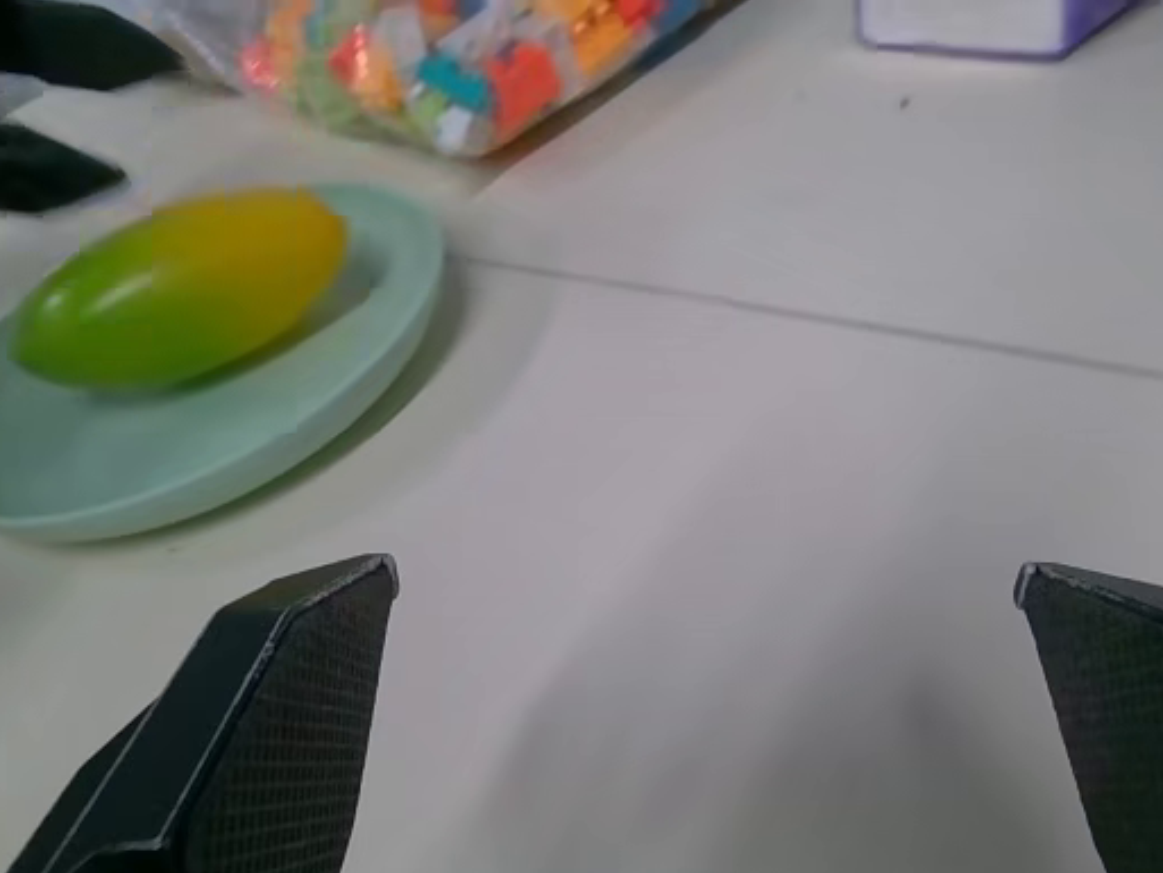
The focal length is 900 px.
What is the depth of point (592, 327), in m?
0.290
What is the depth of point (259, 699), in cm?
6.8
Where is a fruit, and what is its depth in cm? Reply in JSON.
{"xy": [180, 282], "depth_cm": 27.1}
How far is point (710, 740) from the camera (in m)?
0.177
